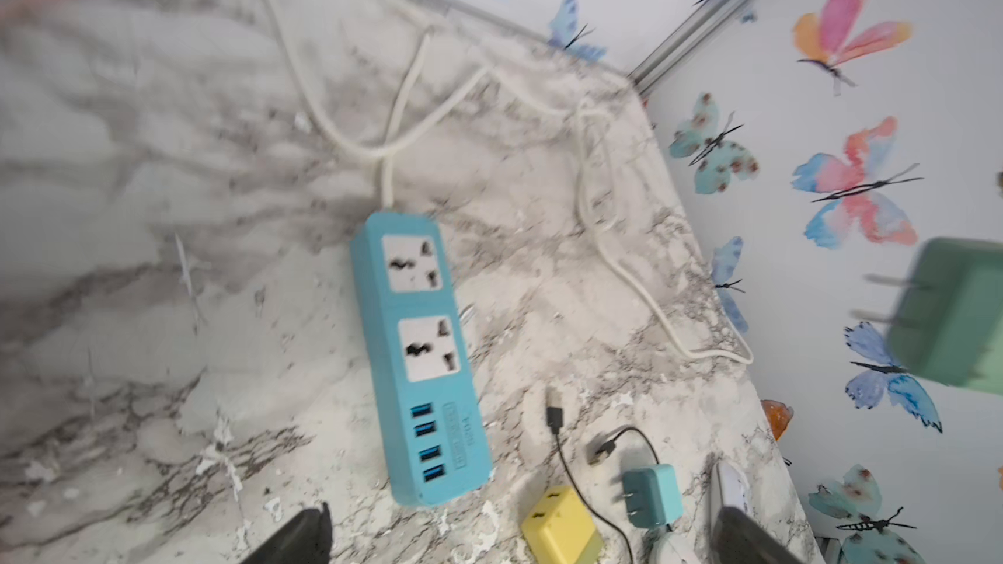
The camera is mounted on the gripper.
1. How wide is the blue power strip at (x=436, y=448) from the gripper's point of view?
Best guess: 5.5 cm.
2. the teal charger at (x=651, y=491) how wide
I'd put it at 4.8 cm.
3. Estimate the physical length of the blue power strip at (x=436, y=448) from the picture.
Around 16.0 cm, longest side.
4. how far between the teal charger at (x=651, y=491) and the blue power strip at (x=436, y=448)
That's roughly 19.6 cm.
